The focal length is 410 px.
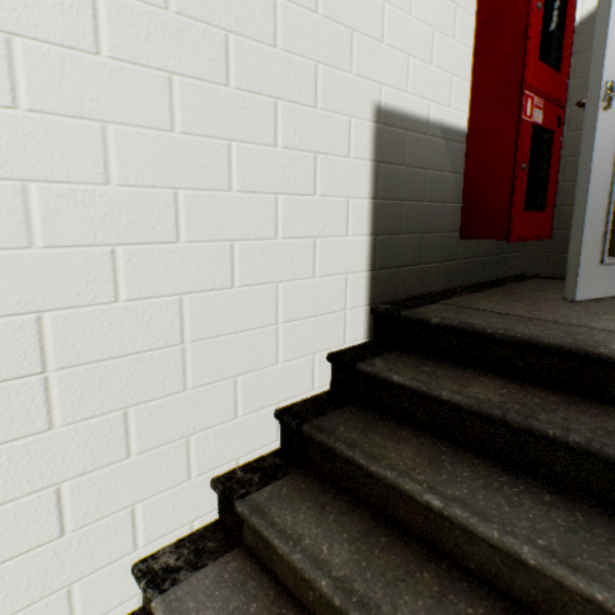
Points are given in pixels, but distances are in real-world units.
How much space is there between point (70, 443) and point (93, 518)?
10.5 inches

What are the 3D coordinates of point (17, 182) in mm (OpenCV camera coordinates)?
(-715, -308, 958)

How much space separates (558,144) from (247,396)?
2453mm

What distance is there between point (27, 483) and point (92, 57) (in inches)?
45.3

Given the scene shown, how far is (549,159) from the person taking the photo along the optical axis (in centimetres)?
252

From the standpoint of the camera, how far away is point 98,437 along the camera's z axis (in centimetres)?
120

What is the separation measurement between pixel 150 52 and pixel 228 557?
1.60 m

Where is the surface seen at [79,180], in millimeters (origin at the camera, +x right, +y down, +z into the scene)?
(-612, -343, 1050)

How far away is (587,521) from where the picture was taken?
1099mm

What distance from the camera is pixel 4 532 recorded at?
3.52 ft

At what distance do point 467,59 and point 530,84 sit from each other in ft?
1.18

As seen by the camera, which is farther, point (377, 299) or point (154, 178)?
point (377, 299)

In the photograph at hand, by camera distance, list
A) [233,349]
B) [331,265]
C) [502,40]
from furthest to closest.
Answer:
[502,40] > [331,265] > [233,349]

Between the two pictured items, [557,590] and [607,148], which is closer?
[557,590]

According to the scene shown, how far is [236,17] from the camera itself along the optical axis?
1.28 metres

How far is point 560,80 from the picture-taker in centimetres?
244

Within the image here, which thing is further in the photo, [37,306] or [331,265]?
[331,265]

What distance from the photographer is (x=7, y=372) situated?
101 centimetres

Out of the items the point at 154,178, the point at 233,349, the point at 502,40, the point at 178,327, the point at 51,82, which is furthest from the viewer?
the point at 502,40

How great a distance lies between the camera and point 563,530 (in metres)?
1.07

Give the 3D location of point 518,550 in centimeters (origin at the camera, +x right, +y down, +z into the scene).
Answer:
(50, 57, 101)

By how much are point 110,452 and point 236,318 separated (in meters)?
0.58

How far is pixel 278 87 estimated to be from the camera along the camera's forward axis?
1.43 meters
